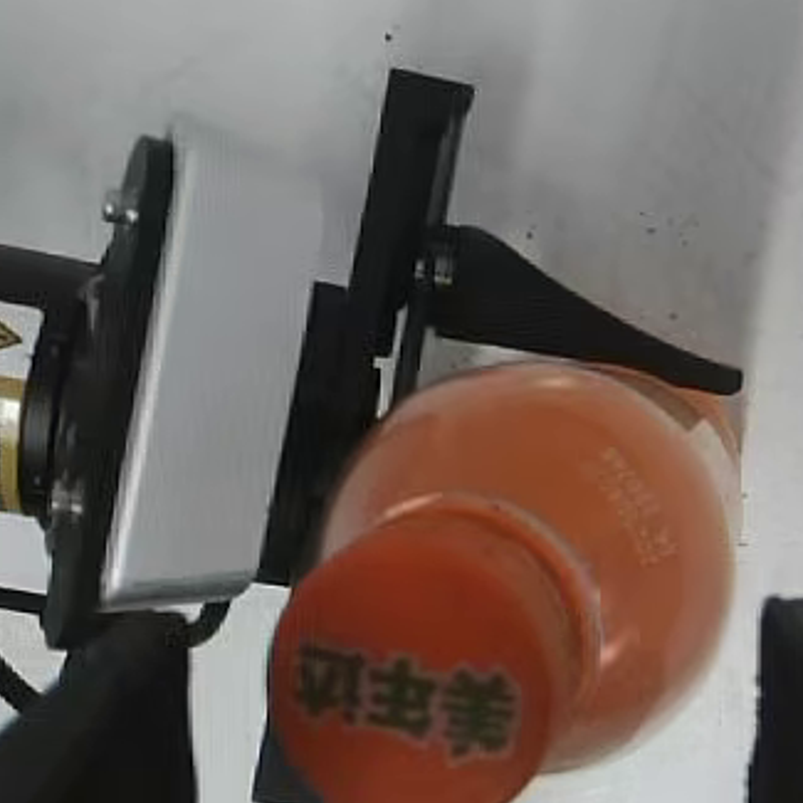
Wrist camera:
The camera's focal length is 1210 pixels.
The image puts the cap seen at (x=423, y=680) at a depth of 11cm.
